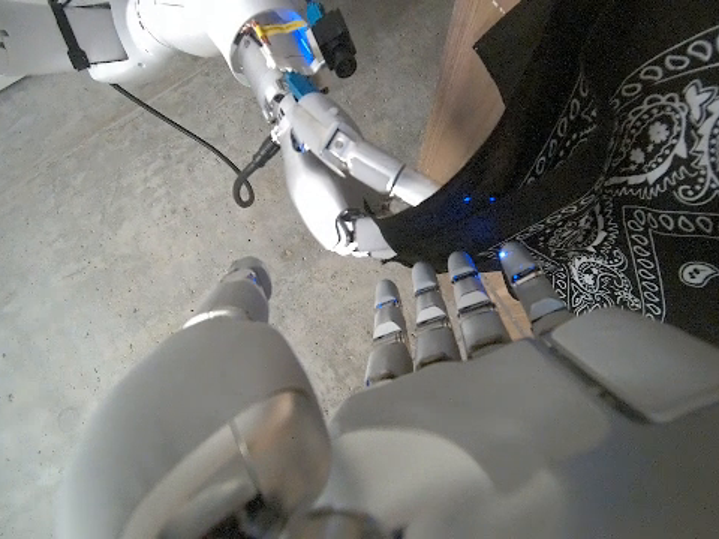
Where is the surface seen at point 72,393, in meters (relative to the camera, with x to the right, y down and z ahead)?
(-0.674, 0.269, 0.800)

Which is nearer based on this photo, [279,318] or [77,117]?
[279,318]

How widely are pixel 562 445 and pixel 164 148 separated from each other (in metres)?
1.086

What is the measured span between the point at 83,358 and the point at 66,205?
38.2 centimetres

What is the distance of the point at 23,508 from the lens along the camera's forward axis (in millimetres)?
741

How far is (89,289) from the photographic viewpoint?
857 mm

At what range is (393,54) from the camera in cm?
91.6

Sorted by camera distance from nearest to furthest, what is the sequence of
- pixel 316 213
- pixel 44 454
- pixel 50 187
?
1. pixel 316 213
2. pixel 44 454
3. pixel 50 187

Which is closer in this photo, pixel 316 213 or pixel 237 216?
pixel 316 213

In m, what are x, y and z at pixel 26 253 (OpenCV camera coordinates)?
(-0.863, -0.036, 0.893)

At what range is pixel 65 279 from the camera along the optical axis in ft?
2.849

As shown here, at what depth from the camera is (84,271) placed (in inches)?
34.19

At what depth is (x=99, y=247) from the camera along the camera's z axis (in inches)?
34.59

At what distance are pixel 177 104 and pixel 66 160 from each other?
0.339 meters

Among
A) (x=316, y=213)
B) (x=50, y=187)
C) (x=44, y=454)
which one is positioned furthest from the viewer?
(x=50, y=187)

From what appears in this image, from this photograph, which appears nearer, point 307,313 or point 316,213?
point 316,213

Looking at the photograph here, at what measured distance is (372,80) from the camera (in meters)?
0.907

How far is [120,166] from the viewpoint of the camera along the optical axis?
3.031 ft

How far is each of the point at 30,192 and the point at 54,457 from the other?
0.637 m

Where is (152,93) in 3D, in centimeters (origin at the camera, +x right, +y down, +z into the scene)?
(-56.7, -44.2, 94.3)

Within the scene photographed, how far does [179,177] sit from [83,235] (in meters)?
0.280

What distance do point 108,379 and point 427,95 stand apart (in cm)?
101.6

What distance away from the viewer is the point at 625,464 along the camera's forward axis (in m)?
0.047
